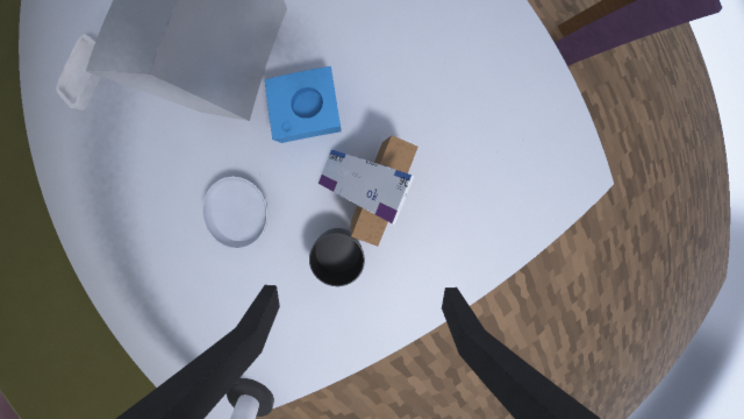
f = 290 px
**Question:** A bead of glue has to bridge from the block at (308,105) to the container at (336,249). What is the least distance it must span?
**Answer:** about 13 centimetres

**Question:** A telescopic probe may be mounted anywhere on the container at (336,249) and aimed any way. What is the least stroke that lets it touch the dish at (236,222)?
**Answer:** about 7 centimetres

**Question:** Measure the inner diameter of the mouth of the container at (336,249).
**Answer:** about 7 centimetres

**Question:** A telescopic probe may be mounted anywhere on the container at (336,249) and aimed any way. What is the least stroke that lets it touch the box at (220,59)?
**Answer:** about 19 centimetres

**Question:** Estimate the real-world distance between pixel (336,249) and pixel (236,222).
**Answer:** about 15 centimetres

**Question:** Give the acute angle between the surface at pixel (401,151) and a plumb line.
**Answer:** about 90 deg

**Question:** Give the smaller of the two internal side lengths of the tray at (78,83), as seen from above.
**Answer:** about 10 centimetres

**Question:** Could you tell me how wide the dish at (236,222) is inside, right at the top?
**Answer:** about 10 centimetres

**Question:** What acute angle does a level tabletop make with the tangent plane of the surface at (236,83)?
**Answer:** about 90 deg

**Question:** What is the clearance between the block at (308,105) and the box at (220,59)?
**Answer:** about 2 centimetres

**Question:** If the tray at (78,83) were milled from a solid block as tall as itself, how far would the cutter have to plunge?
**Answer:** about 2 centimetres

